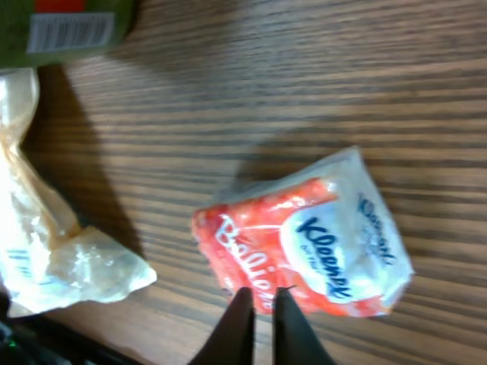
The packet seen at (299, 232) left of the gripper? nope
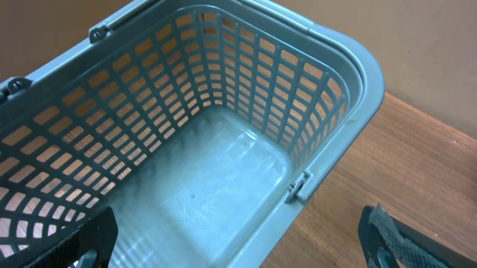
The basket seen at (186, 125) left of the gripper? yep
